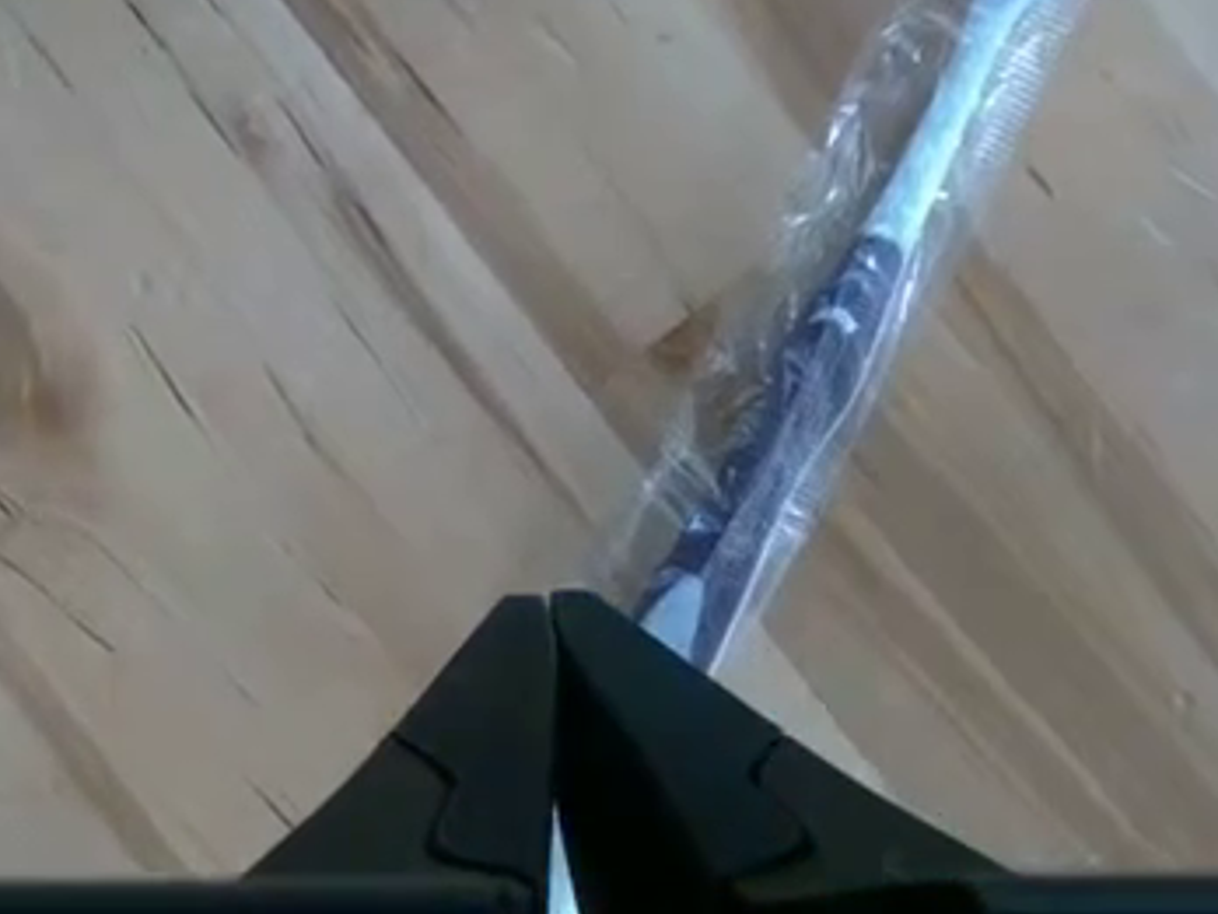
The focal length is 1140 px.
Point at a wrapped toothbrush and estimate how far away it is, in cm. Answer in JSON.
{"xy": [852, 264], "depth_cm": 14.5}
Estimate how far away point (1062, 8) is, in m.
0.143
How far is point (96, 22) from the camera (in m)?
0.158
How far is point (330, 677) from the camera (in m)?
0.159
